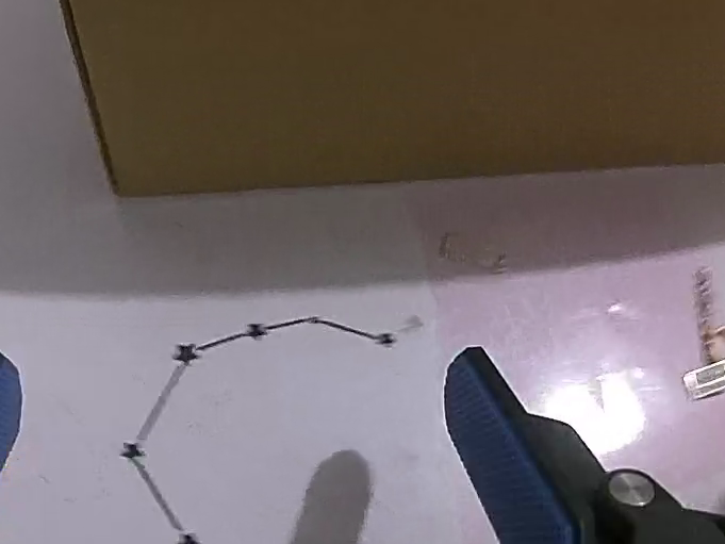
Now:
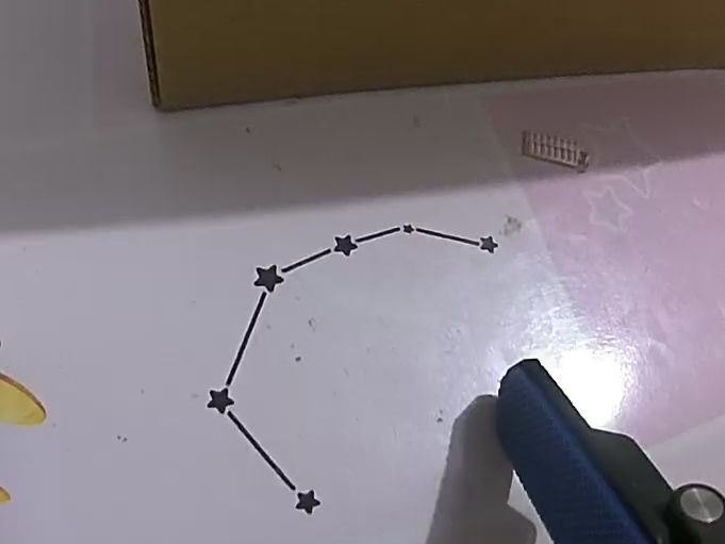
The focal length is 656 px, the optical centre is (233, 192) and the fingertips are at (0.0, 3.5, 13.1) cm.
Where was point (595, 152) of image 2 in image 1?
[514, 254]
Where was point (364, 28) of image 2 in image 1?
[291, 140]
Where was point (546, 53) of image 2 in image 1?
[476, 160]
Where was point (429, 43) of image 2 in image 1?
[354, 152]
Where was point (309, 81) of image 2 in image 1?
[245, 181]
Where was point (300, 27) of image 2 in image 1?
[232, 138]
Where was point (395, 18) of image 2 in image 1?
[319, 133]
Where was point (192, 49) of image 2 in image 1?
[140, 150]
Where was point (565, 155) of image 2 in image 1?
[482, 257]
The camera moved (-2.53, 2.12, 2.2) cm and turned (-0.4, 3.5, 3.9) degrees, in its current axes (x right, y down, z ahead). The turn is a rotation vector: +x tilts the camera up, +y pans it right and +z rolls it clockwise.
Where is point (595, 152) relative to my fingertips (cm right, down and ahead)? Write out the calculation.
Match in image 1: (514, 254)
Lens distortion: too large to triangulate
Depth ≈ 15.1 cm
Right of the camera ≈ 9.3 cm
Down from the camera ≈ -1.0 cm
Offset = (right, down, depth) − fingertips = (9.3, -1.0, 15.1) − (0.0, 3.5, 13.1) = (9.3, -4.5, 2.0) cm
Between the fingers? no
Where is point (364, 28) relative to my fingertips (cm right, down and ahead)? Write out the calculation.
Match in image 1: (291, 140)
Lens distortion: small
Corrected for the turn = (291, 140) rotated by (0.4, -3.5, -3.9) degrees = (247, 133)
Disparity in x = 247 − 364 = -117 px
Pixels from centre = 247 − 233 = 14 px
Depth = (focal length × move right − pixels from centre × move ahead) / disparity = (656 × (-2.53) − 14 × 2.2) / (-117) = (-1659.68 − 30.8) / (-117) = -1690.48 / (-117) = 14.4 cm
Right of the camera ≈ 3.0 cm
Down from the camera ≈ -3.7 cm
Offset = (right, down, depth) − fingertips = (3.0, -3.7, 14.4) − (0.0, 3.5, 13.1) = (3.0, -7.2, 1.3) cm
Between the fingers? no
